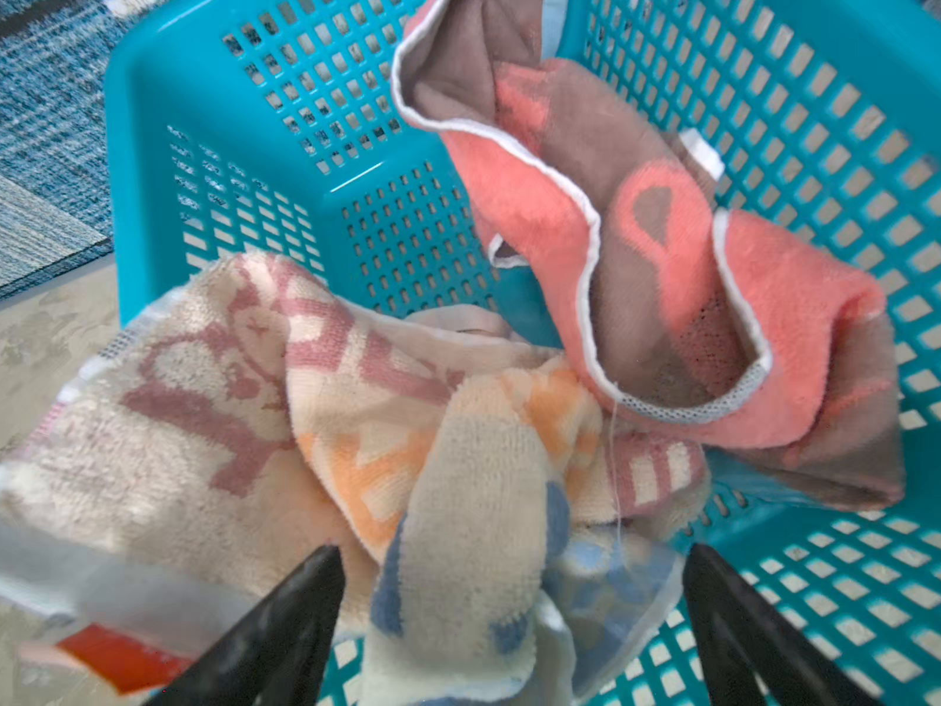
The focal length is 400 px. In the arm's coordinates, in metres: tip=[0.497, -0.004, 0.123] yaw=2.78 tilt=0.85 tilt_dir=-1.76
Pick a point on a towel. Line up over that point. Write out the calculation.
Towel: pixel (726, 334)
Going straight down, the gripper lands at: (513, 571)
Offset right in the image ≈ 0.075 m
Offset up in the image ≈ 0.071 m
Image right, in the arm's axes = (cos(yaw), sin(yaw)) = (cos(2.78), sin(2.78)) = (-0.935, 0.354)
Image up, in the arm's axes = (-sin(yaw), cos(yaw)) = (-0.354, -0.935)
Move = offset right × image right + offset up × image up = 0.075 × (-0.935, 0.354) + 0.071 × (-0.354, -0.935) = (-0.095, -0.040) m
Target = tip + move = (0.497, -0.004) + (-0.095, -0.040) = (0.402, -0.044) m
Distance to move = √((-0.095)² + (-0.040)²) = 0.103 m
Lined up to begin with (within 0.02 m)? 0.103 ≥ 0.02, so no
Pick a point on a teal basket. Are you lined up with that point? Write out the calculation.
Teal basket: pixel (878, 138)
Going straight down, the gripper lands at: (513, 571)
Offset right in the image ≈ 0.117 m
Offset up in the image ≈ 0.115 m
Image right, in the arm's axes = (cos(yaw), sin(yaw)) = (cos(2.78), sin(2.78)) = (-0.935, 0.354)
Image up, in the arm's axes = (-sin(yaw), cos(yaw)) = (-0.354, -0.935)
Move = offset right × image right + offset up × image up = 0.117 × (-0.935, 0.354) + 0.115 × (-0.354, -0.935) = (-0.150, -0.066) m
Target = tip + move = (0.497, -0.004) + (-0.150, -0.066) = (0.347, -0.070) m
Distance to move = √((-0.150)² + (-0.066)²) = 0.164 m
Lined up (within 0.02 m)? 0.164 ≥ 0.02, so no
